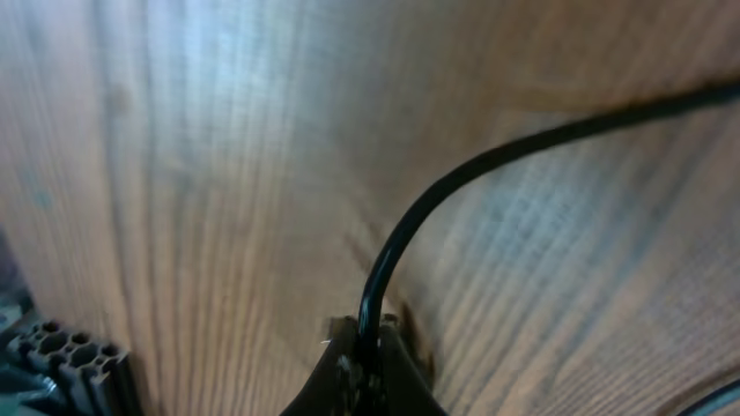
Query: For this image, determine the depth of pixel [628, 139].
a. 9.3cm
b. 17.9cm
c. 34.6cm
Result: a. 9.3cm
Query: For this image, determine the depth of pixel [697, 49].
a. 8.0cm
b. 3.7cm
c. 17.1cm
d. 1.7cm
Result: a. 8.0cm
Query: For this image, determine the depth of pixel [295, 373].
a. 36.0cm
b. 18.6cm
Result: b. 18.6cm
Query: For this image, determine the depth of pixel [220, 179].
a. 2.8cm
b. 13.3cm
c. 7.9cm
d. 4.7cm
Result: b. 13.3cm
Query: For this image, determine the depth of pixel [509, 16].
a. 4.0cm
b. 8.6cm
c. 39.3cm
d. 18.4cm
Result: b. 8.6cm
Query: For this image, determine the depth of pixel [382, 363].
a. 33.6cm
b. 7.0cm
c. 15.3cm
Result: b. 7.0cm
